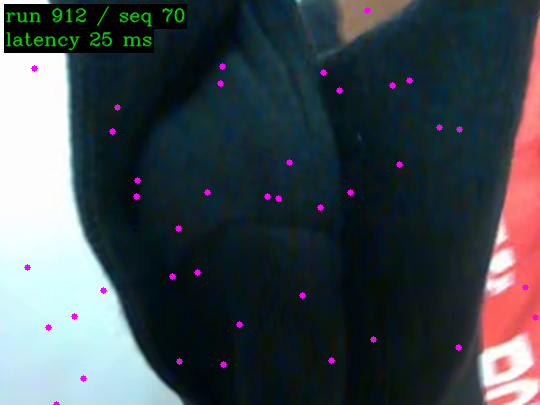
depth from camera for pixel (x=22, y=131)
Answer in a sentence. The range from the camera to pixel (x=22, y=131) is 29.9 centimetres.
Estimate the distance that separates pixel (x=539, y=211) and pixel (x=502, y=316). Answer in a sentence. Measured point to point, pixel (x=539, y=211) and pixel (x=502, y=316) are 5.1 centimetres apart.
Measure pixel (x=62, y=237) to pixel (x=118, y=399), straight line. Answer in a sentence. Pixel (x=118, y=399) lies at a distance from pixel (x=62, y=237) of about 15.5 centimetres.
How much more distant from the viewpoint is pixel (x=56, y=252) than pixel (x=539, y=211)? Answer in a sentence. Behind pixel (x=539, y=211), at a greater camera distance, sits pixel (x=56, y=252), by 11.4 centimetres.
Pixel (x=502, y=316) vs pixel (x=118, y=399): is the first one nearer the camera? Yep.
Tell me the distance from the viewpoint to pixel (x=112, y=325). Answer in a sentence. Seen from the camera, pixel (x=112, y=325) lies at a depth of 38.3 centimetres.
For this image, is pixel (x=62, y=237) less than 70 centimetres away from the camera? Yep.
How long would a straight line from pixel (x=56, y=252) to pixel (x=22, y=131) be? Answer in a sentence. From pixel (x=56, y=252) to pixel (x=22, y=131) it is 8.1 centimetres.
